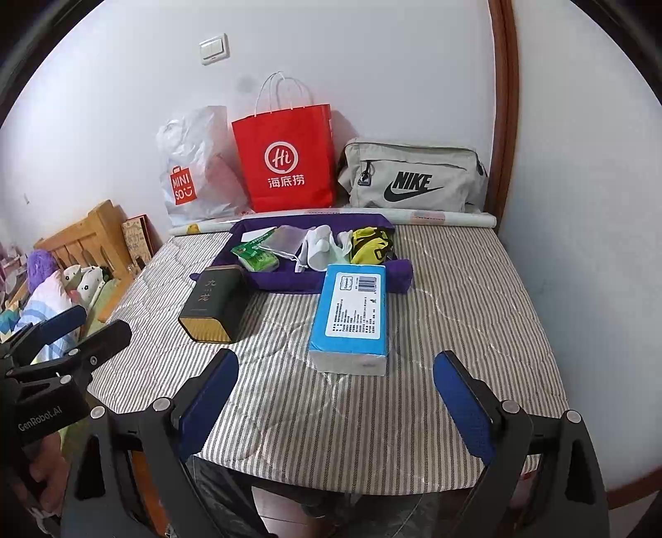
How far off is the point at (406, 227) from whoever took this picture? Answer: 22.6 inches
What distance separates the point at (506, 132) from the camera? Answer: 20.1 inches
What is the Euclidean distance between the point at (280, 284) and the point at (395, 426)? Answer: 11.3 inches
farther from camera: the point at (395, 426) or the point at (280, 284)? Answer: the point at (280, 284)
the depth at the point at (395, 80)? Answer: 19.8 inches
